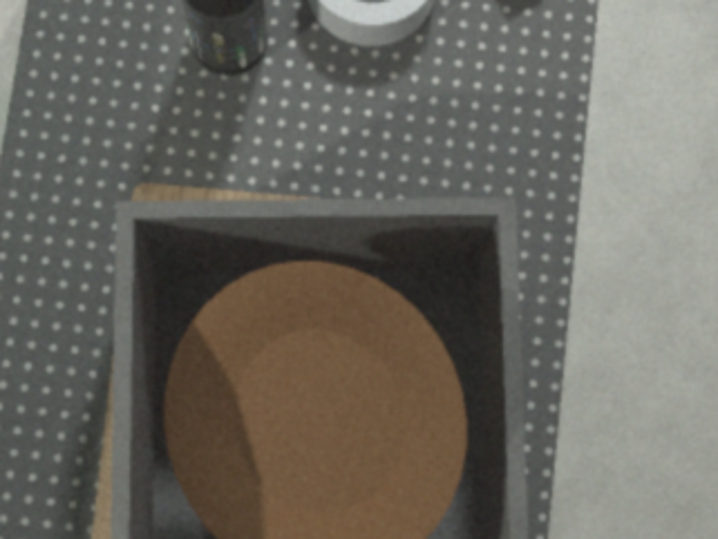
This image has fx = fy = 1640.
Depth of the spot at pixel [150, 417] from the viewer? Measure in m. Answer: 1.33 metres
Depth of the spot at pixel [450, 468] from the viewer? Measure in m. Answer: 1.18 metres
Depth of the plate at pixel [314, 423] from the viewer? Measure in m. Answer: 1.23 metres
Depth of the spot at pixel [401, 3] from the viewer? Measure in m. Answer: 1.40 metres
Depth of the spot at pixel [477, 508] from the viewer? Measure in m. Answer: 1.34 metres
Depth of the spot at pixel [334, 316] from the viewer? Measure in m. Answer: 1.21 metres
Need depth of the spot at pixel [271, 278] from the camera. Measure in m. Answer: 1.22 metres
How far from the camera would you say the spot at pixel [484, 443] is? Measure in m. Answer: 1.36 metres
